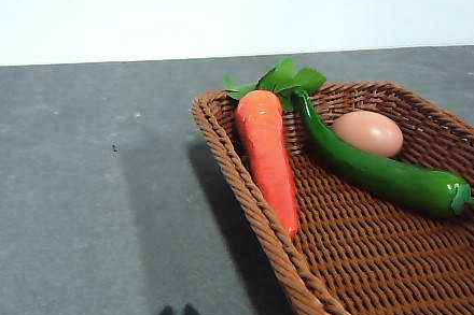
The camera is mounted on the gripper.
Need to know how long the beige egg is before moving on. Report lengths in m. Answer: About 0.057 meters.
I need the actual distance from the green pepper at (x=376, y=171) to the beige egg at (x=367, y=131), not the on-screen one. Report lengths in m. Answer: About 0.052 meters.
Who's farther from the camera here, the basket or the beige egg? Answer: The beige egg.
How far from the camera would you say the red-orange carrot is in m? Answer: About 0.355 meters.
